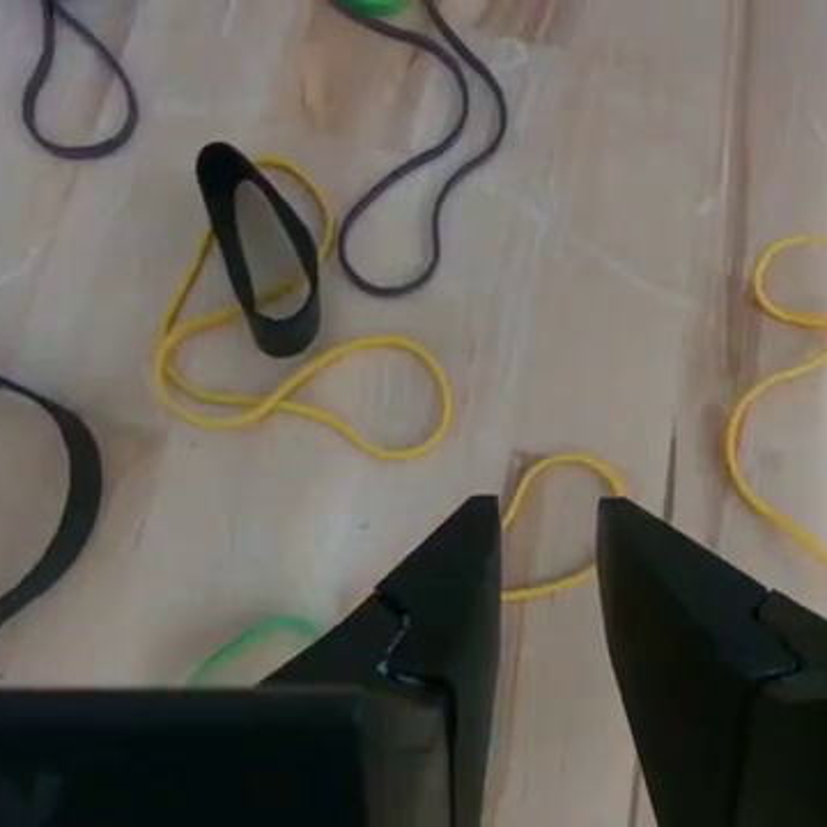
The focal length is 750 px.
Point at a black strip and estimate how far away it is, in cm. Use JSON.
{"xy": [93, 150], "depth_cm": 20.6}
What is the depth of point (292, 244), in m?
0.198
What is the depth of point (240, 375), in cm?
19.6
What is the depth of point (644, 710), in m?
0.085
